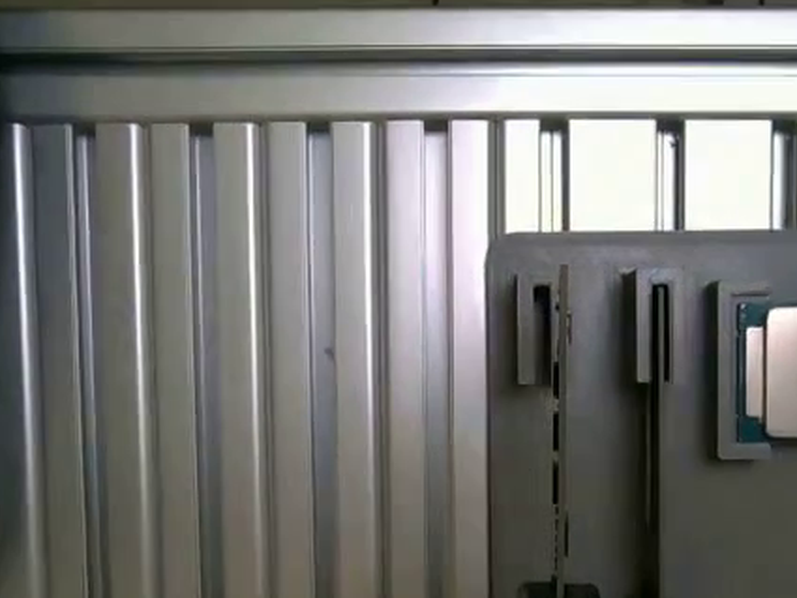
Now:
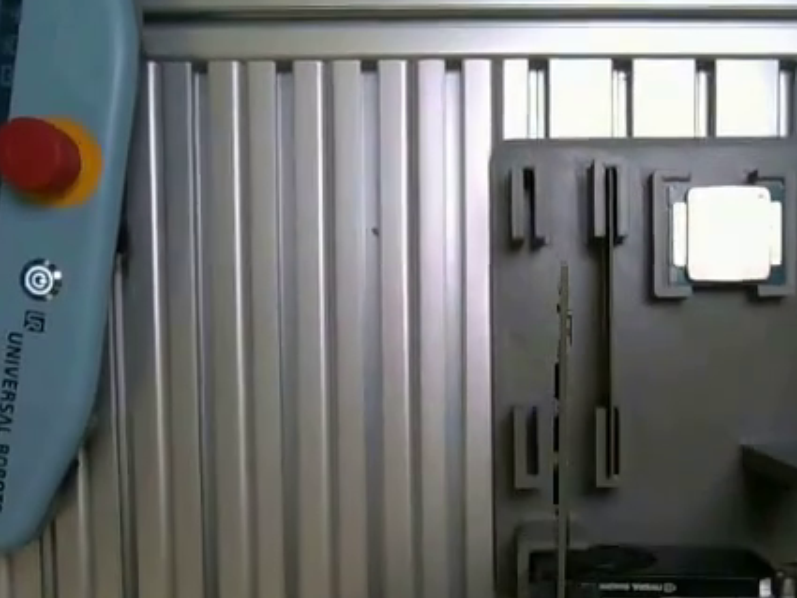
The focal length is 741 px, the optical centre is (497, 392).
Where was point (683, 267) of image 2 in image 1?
[758, 417]
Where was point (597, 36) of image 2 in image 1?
[636, 88]
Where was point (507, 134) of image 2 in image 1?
[510, 222]
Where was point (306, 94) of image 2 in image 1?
[231, 168]
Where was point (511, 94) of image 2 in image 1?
[515, 167]
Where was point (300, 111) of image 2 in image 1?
[224, 191]
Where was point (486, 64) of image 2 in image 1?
[481, 126]
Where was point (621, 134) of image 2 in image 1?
[669, 222]
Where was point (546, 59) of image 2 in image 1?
[565, 118]
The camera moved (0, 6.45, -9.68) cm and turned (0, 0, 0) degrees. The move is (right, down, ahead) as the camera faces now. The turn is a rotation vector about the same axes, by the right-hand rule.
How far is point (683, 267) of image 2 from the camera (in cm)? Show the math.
In image 1: (758, 417)
Lens distortion: small
With the camera's turn undone = (758, 417) rotated by (0, 0, 0) degrees = (758, 417)
Disparity in y = 417 − 267 = 150 px
Pixels from centre = 417 − 392 = 25 px
Depth = (focal length × move down − pixels from centre × move ahead) / disparity = (741 × 6.45 − 25 × (-9.68)) / 150 = (4779.45 − (-242)) / 150 = 5021.45 / 150 = 33.5 cm
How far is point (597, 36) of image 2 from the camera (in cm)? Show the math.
In image 1: (636, 88)
Lens distortion: small
With the camera's turn undone = (636, 88) rotated by (0, 0, 0) degrees = (636, 88)
Disparity in y = 88 − 36 = 52 px
Pixels from centre = 88 − 392 = -304 px
Depth = (focal length × move down − pixels from centre × move ahead) / disparity = (741 × 6.45 − (-304) × (-9.68)) / 52 = (4779.45 − 2942.72) / 52 = 1836.73 / 52 = 35.3 cm
